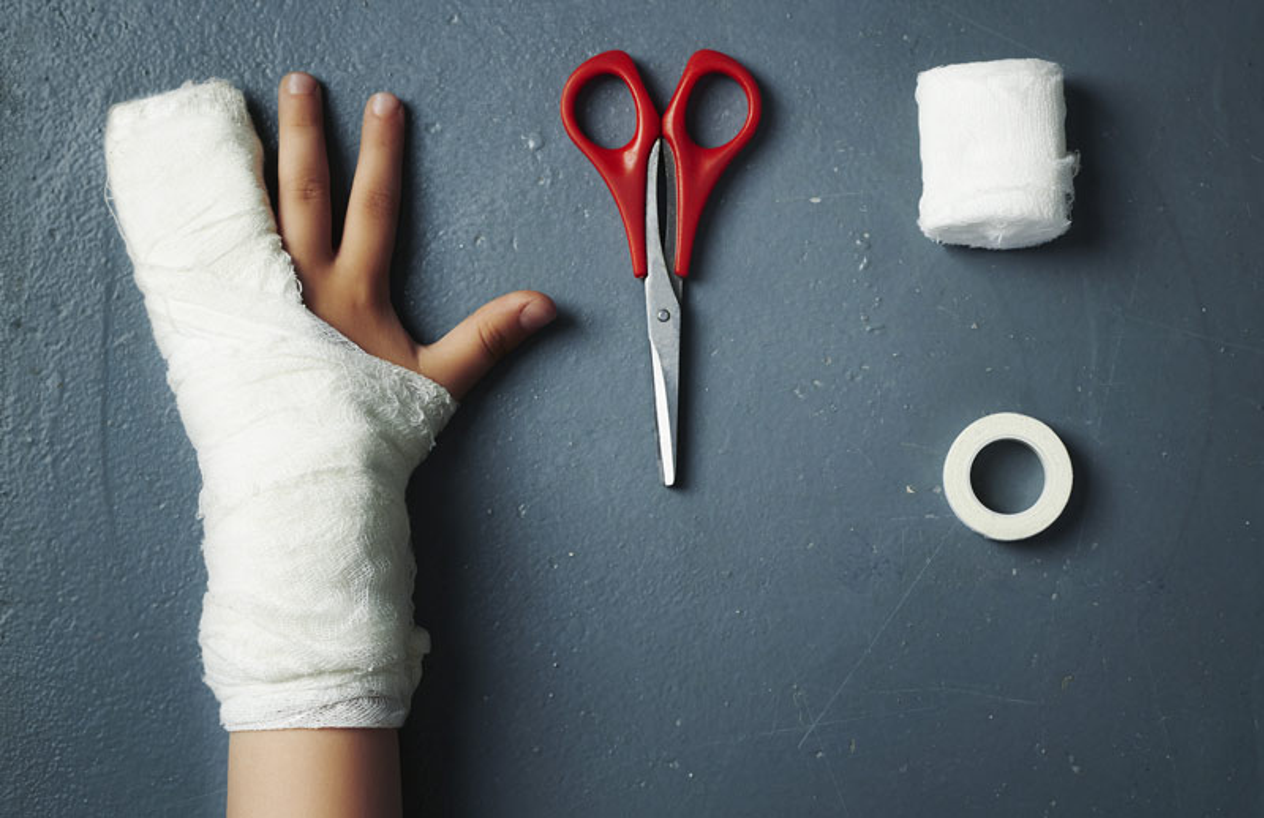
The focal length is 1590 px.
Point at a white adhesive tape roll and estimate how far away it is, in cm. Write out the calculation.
Position in the image: (1046, 460)
Opposite edges: (944, 476), (1070, 476)
Size in the image = 1070 - 944 = 126 px
True size ≈ 4.1 cm
Distance = focal length × true size / size in the image = 1590 × 4.1 / 126 = 51.7 cm
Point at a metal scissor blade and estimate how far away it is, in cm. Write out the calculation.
Position in the image: (661, 324)
Opposite edges: (654, 144), (670, 482)
Size in the image = √((670 - 654)² + (482 - 144)²) = 338 px
True size ≈ 10.9 cm
Distance = focal length × true size / size in the image = 1590 × 10.9 / 338 = 51.3 cm
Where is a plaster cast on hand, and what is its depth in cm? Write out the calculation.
Position in the image: (272, 431)
Opposite edges: (177, 90), (357, 725)
Size in the image = √((357 - 177)² + (725 - 90)²) = 660 px
True size ≈ 20.2 cm
Distance = focal length × true size / size in the image = 1590 × 20.2 / 660 = 48.7 cm
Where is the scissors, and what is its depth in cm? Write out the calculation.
Position in the image: (645, 201)
Opposite edges: (623, 52), (667, 485)
Size in the image = √((667 - 623)² + (485 - 52)²) = 435 px
True size ≈ 14.1 cm
Distance = focal length × true size / size in the image = 1590 × 14.1 / 435 = 51.5 cm
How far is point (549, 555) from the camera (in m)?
0.520
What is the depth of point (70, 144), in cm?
51.9
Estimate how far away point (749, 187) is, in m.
0.526
